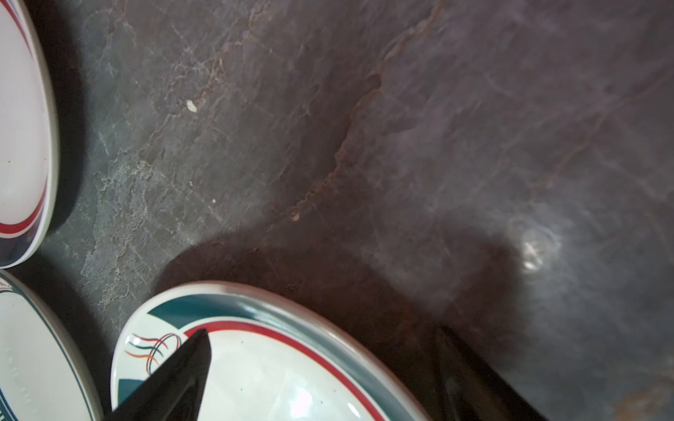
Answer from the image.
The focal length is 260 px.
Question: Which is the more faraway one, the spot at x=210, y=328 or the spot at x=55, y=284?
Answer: The spot at x=55, y=284

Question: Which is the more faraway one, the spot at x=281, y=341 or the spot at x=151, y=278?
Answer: The spot at x=151, y=278

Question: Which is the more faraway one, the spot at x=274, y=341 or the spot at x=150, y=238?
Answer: The spot at x=150, y=238

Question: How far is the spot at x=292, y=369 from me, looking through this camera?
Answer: ~11cm

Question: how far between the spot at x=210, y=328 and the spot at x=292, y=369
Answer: ~4cm

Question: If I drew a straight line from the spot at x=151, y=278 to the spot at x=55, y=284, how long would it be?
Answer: ~10cm

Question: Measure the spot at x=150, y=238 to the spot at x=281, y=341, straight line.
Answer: ~9cm

